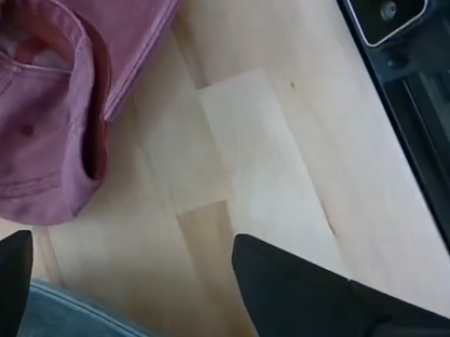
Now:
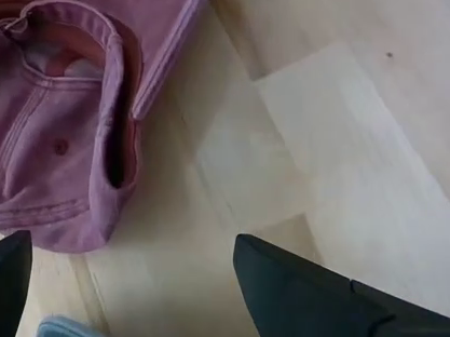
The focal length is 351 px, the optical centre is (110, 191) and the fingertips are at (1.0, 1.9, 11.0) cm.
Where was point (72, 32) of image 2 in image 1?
[42, 23]
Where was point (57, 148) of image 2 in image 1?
[23, 130]
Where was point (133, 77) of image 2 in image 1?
[102, 79]
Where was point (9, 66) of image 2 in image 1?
out of view
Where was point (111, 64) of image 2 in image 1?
[82, 64]
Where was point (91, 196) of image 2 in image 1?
[65, 181]
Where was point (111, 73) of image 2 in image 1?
[82, 73]
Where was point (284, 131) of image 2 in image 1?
[216, 134]
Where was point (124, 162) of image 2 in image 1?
[97, 157]
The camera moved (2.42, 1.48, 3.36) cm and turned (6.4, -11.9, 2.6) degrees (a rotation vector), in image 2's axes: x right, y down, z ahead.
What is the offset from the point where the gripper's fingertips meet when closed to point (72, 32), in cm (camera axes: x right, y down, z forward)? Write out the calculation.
In image 1: (42, 23)
Lens distortion: small
Corrected for the turn = (42, 23) rotated by (-6.4, 11.9, -2.6) degrees = (111, 73)
Parallax in y = 73 − 32 = 41 px
Pixels from centre = 73 − 191 = -118 px
Depth = (focal length × move down − pixels from centre × move ahead) ÷ parallax = (351 × 1.48 − (-118) × 3.36) ÷ 41 = (519.48 − (-396.48)) ÷ 41 = 915.96 ÷ 41 = 22.3 cm
Right of the camera = (x − centre x) × depth ÷ focal length = (72 − 110) × 22.3 ÷ 351 = -2.4 cm
Down from the camera = (y − centre y) × depth ÷ focal length = (32 − 191) × 22.3 ÷ 351 = -10.1 cm
From the fingertips = (right, down, depth) − fingertips = (-2.4, -10.1, 22.3) − (1.0, 1.9, 11.0) = (-3.4, -12.0, 11.3) cm
Between the fingers? no
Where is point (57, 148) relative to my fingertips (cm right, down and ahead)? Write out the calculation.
In image 1: (23, 130)
Lens distortion: small
Corrected for the turn = (23, 130) rotated by (-6.4, 11.9, -2.6) degrees = (97, 173)
Parallax in x = 97 − 57 = 40 px
Pixels from centre = 97 − 110 = -13 px
Depth = (focal length × move right − pixels from centre × move ahead) ÷ parallax = (351 × 2.42 − (-13) × 3.36) ÷ 40 = (849.42 − (-43.68)) ÷ 40 = 893.1 ÷ 40 = 22.3 cm
Right of the camera = (x − centre x) × depth ÷ focal length = (57 − 110) × 22.3 ÷ 351 = -3.4 cm
Down from the camera = (y − centre y) × depth ÷ focal length = (148 − 191) × 22.3 ÷ 351 = -2.7 cm
From the fingertips = (right, down, depth) − fingertips = (-3.4, -2.7, 22.3) − (1.0, 1.9, 11.0) = (-4.4, -4.6, 11.3) cm
Between the fingers? no
